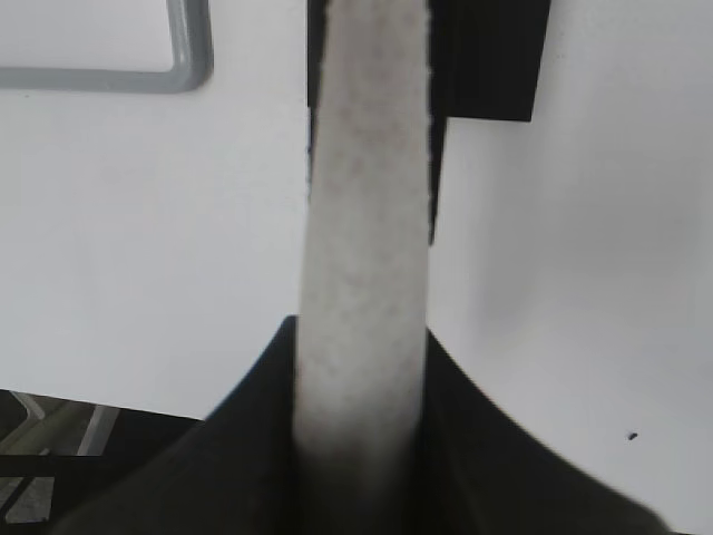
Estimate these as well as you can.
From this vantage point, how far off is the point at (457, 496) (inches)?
2.4 in
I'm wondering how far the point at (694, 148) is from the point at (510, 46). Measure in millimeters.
71 mm
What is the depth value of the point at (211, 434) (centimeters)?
7.6 cm
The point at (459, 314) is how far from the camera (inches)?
8.9 in
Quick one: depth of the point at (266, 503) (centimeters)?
6.3 cm
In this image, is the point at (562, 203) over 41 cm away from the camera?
nope
